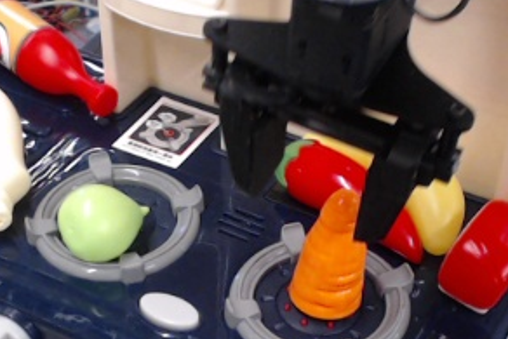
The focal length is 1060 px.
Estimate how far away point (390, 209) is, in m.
0.38
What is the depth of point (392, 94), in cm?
36.0
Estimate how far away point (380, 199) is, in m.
0.38
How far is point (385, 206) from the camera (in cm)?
38.4
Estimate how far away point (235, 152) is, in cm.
40.4
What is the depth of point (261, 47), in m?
0.37
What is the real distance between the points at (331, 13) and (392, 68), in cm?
4.1
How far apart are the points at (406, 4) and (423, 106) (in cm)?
3.7
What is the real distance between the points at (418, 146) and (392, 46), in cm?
3.7
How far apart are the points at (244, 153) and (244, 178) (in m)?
0.01
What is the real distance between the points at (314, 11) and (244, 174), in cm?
8.7
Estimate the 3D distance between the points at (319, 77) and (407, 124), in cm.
3.6
